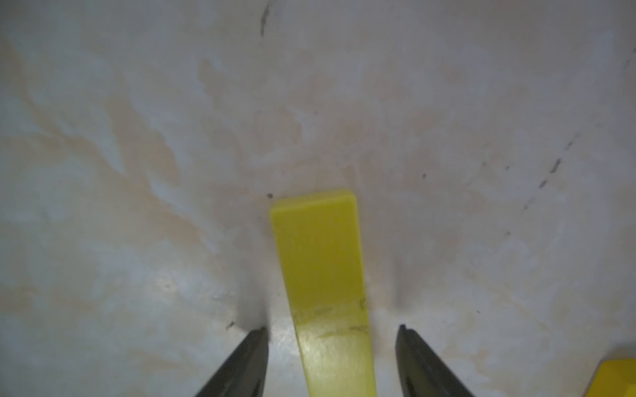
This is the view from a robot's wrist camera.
### How far does the yellow bar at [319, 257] sit to either side of the jaws? In centimetres, please. Format: JSON Use signs: + is left.
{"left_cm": 0.2}

### Which vertical way does the arm shift, in its camera's picture, to aim straight at the yellow bar? Format: JSON
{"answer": "up"}

### How far into the scene is the yellow bar, counting from the camera? In centimetres, please. Format: JSON
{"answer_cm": 7.6}

